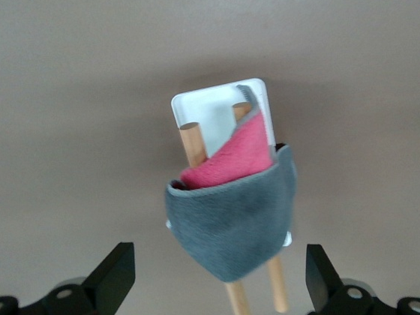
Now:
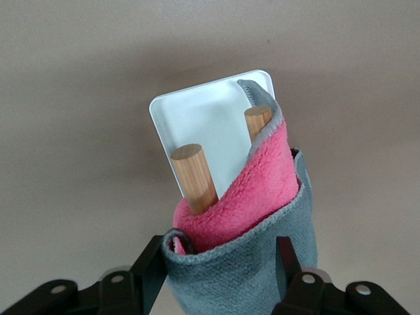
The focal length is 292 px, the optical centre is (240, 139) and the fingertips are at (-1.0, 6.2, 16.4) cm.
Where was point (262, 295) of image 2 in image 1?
[237, 234]
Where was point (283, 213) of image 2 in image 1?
[255, 177]
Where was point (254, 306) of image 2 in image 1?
[230, 241]
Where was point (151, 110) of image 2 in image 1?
[173, 104]
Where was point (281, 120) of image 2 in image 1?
[257, 112]
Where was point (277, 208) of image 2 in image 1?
[250, 173]
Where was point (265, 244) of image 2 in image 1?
[240, 197]
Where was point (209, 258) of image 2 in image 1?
[198, 195]
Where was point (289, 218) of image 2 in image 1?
[260, 183]
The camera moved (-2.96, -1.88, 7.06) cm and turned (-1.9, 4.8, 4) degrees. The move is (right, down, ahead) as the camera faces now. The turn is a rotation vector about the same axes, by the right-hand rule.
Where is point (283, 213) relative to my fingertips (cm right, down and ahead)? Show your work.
In image 1: (255, 177)
Lens distortion: small
With the camera's turn undone = (255, 177) rotated by (1.9, -4.8, -4) degrees = (233, 167)
Shift in x = 233 - 283 = -50 px
Pixels from centre = 233 - 240 = -7 px
Depth = (focal length · move right - pixels from centre · move ahead) / shift = (292 · (-2.96) - (-7) · 7.06) / (-50) = (-864.32 - (-49.42)) / (-50) = -814.9 / (-50) = 16.3 cm
Right of the camera = (x - centre x) · depth / focal length = (283 - 240) · 16.3 / 292 = 2.4 cm
Down from the camera = (y - centre y) · depth / focal length = (213 - 139) · 16.3 / 292 = 4.1 cm
From the fingertips = (right, down, depth) - fingertips = (2.4, 4.1, 16.3) - (-1.0, 6.2, 16.4) = (3.4, -2.1, -0.1) cm
Between the fingers? no
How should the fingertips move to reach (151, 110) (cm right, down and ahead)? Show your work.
In image 1: (173, 104)
Lens distortion: small
With the camera's turn undone = (173, 104) rotated by (1.9, -4.8, -4) degrees = (144, 99)
Shift in y = 99 - 110 = -11 px
Pixels from centre = 99 - 139 = -40 px
Depth = (focal length · move down - pixels from centre · move ahead) / shift = (292 · (-1.88) - (-40) · 7.06) / (-11) = (-548.96 - (-282.4)) / (-11) = -266.56 / (-11) = 24.2 cm
Right of the camera = (x - centre x) · depth / focal length = (151 - 240) · 24.2 / 292 = -7.4 cm
Down from the camera = (y - centre y) · depth / focal length = (110 - 139) · 24.2 / 292 = -2.4 cm
From the fingertips = (right, down, depth) - fingertips = (-7.4, -2.4, 24.2) - (-1.0, 6.2, 16.4) = (-6.4, -8.6, 7.8) cm
Between the fingers? no
